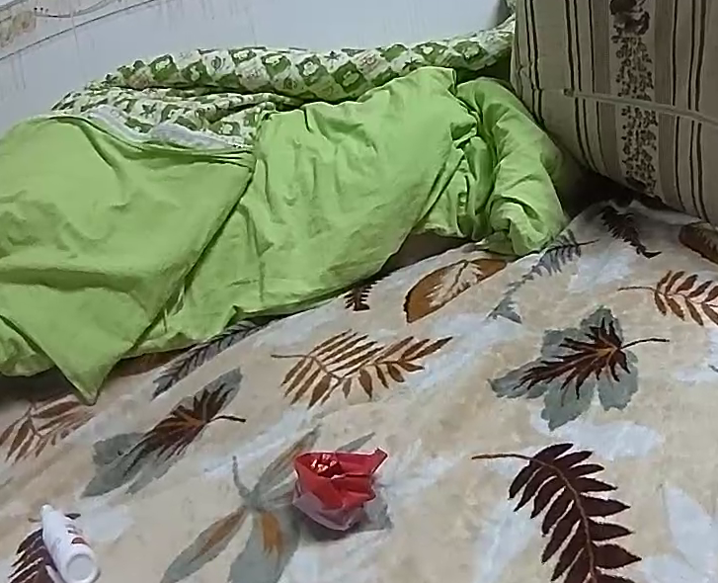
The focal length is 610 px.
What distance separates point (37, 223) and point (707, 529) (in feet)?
2.312

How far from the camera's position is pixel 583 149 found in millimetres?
784

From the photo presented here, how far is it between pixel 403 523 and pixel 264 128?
621 millimetres

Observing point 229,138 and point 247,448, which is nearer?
point 247,448

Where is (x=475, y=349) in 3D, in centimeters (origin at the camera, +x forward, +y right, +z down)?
(50.9, 9.9, 4.9)

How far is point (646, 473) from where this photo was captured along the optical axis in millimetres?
311

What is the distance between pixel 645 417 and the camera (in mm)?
363

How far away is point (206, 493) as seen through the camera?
415 mm

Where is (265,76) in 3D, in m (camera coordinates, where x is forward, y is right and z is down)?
(0.885, -0.153, -0.329)

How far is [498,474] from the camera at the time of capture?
0.353 m

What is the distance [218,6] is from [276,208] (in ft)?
1.538

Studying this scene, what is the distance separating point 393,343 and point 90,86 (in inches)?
26.98

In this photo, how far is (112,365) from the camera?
64.3 centimetres

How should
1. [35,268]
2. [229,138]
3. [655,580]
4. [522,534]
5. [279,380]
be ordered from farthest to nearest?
[229,138]
[35,268]
[279,380]
[522,534]
[655,580]

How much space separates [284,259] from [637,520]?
0.536m

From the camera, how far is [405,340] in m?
0.549

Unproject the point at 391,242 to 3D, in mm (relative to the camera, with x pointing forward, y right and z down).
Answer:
(760, 39, -61)

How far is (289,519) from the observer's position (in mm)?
368

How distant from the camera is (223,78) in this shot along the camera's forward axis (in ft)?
2.904

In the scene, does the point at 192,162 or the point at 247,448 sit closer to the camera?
the point at 247,448

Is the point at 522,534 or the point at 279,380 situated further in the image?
the point at 279,380

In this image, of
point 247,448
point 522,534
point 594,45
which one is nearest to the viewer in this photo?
point 522,534

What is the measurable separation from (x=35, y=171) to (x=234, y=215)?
0.273 meters
